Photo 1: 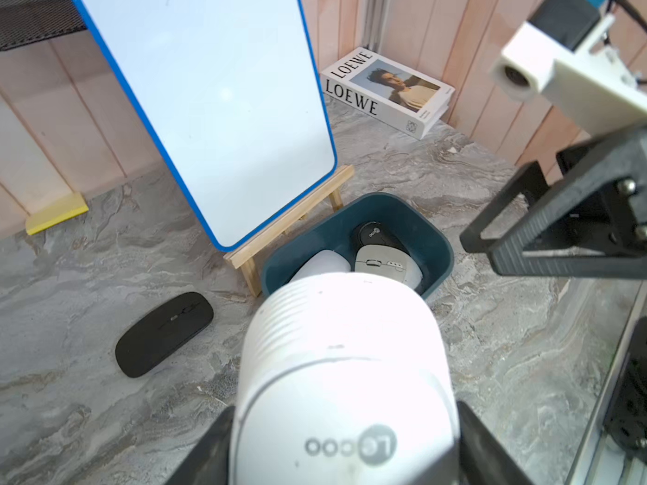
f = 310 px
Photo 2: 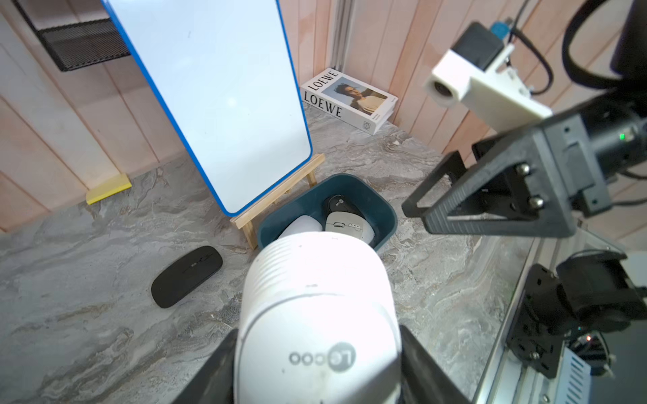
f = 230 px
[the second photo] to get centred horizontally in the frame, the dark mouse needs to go right.
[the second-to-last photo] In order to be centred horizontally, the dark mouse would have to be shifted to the right.
